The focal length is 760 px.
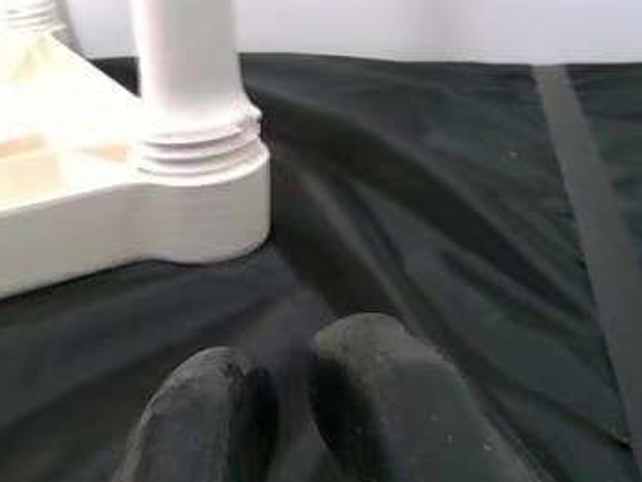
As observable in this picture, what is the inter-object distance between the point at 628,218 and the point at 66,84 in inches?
10.46

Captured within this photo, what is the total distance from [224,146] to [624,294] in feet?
0.46

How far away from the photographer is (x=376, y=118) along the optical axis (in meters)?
0.39

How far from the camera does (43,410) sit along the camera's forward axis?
0.19 metres

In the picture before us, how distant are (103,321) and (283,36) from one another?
319mm

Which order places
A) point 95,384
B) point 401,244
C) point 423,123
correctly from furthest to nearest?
point 423,123
point 401,244
point 95,384

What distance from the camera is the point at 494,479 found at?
0.06 meters

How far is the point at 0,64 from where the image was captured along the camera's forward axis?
0.41 meters

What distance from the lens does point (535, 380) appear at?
0.21 m

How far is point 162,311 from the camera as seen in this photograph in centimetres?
23.1

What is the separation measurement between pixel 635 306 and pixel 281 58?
28.5 centimetres

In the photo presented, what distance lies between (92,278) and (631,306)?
175 millimetres

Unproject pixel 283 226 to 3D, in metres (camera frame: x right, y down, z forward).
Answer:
(-0.015, -0.006, 0.287)

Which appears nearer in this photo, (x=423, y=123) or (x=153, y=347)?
(x=153, y=347)

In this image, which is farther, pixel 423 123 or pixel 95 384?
pixel 423 123

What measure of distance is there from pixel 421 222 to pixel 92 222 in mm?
125

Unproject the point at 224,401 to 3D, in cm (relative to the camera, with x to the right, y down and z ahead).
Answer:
(-1.0, 1.6, 7.6)

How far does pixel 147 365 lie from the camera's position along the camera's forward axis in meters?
0.21

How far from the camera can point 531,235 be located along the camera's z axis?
0.954ft

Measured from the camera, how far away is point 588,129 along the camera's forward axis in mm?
385

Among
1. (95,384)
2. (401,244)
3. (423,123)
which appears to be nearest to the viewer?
(95,384)

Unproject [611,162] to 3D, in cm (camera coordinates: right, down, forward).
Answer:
(12.6, -3.4, 35.1)
